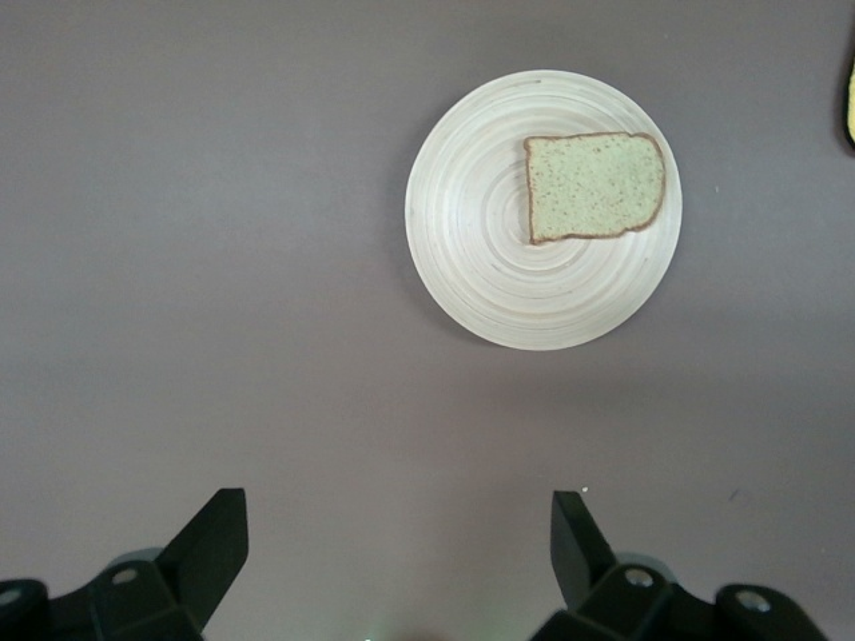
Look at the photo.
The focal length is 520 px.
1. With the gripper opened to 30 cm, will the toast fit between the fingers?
Yes
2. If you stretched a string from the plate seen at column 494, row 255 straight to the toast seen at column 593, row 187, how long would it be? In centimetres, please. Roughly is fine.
13
